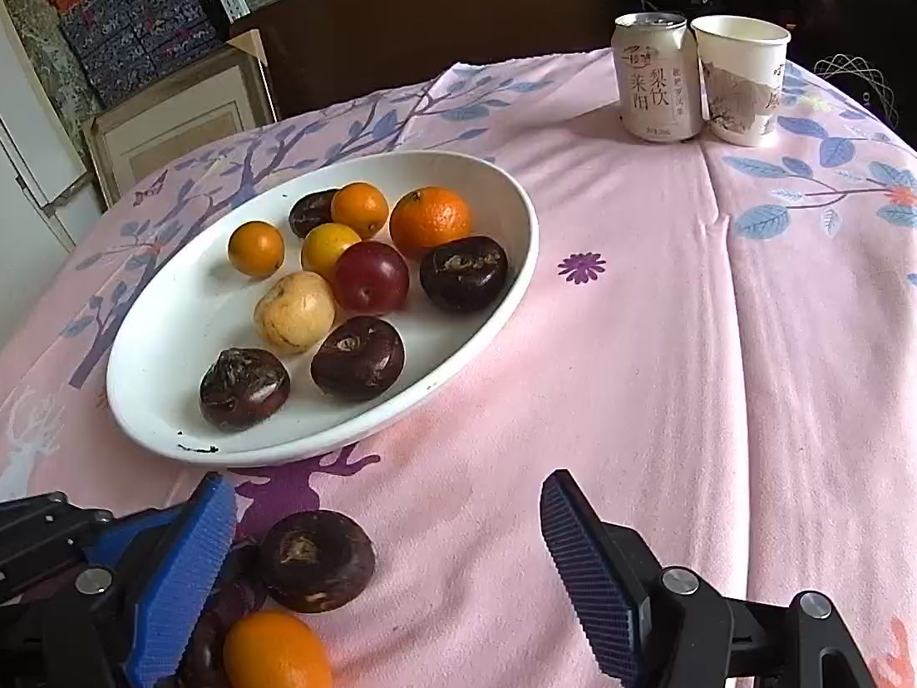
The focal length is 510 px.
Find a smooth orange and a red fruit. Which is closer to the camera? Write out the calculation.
Smooth orange: at (278, 666), depth ≈ 13.2 cm
Red fruit: at (370, 279), depth ≈ 24.5 cm
Comparison: 13.2 < 24.5
Closer: smooth orange
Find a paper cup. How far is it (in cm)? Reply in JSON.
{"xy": [744, 54], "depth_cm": 22.8}
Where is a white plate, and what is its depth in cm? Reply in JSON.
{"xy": [194, 309], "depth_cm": 33.1}
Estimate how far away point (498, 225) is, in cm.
26.8
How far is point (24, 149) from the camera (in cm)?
111.5
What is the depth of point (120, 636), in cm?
6.4
